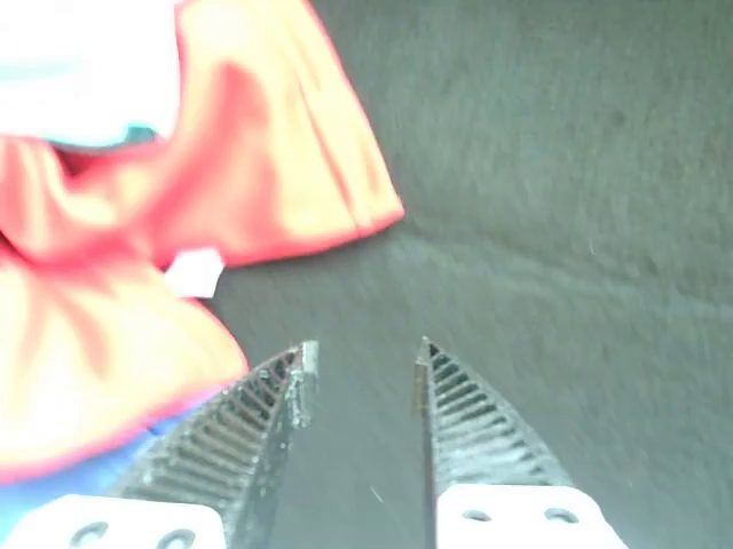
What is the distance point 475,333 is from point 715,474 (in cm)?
10.1

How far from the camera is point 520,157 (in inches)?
7.77

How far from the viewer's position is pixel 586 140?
0.640 feet

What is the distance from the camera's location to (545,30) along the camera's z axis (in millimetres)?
203

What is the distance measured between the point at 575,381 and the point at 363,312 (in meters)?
0.082

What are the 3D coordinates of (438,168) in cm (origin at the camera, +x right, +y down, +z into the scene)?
(3.3, -3.8, 20.2)

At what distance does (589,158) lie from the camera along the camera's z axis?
194 mm

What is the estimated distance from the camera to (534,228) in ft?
0.637

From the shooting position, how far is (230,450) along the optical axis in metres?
0.089

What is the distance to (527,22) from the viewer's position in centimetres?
20.5

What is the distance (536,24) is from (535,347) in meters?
0.125

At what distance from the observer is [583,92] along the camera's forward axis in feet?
0.647

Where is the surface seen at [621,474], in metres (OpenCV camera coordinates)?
(0.098, 0.076, 0.192)

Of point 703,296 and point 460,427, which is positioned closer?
point 460,427

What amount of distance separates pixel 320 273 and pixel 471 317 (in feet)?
0.198

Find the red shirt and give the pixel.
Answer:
(229,170)

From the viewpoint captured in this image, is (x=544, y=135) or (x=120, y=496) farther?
(x=544, y=135)
